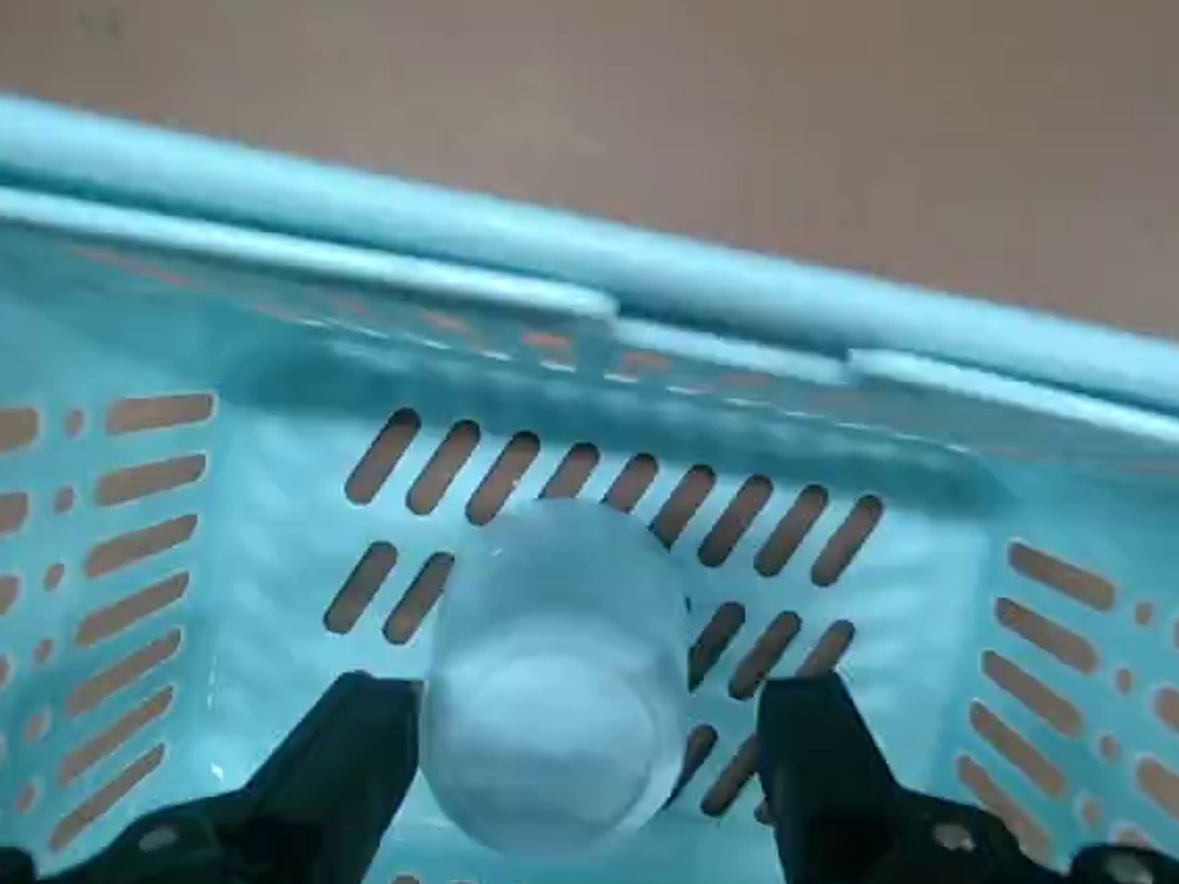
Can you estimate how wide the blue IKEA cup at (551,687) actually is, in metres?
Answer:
0.054 m
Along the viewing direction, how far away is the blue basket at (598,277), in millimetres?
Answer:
95 mm
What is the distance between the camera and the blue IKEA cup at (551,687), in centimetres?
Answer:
15.7 cm
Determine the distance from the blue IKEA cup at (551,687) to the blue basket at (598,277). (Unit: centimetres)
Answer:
9.3 cm
